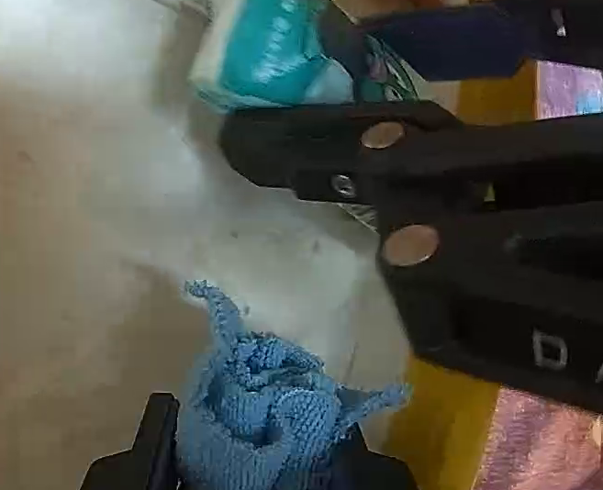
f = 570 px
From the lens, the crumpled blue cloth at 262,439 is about 101 mm away.
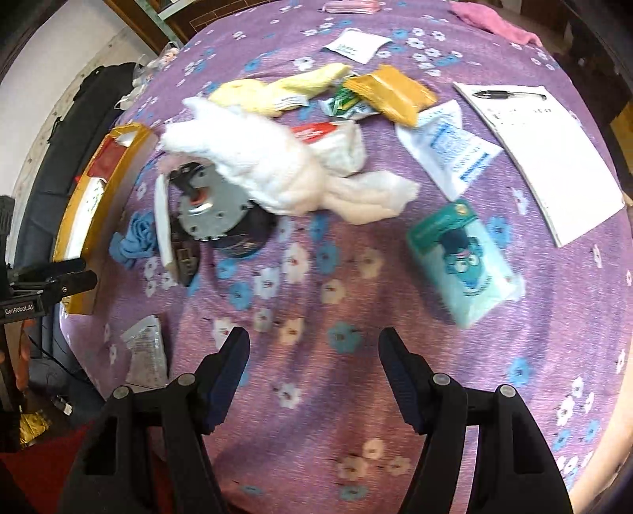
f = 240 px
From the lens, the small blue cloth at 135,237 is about 202 mm away.
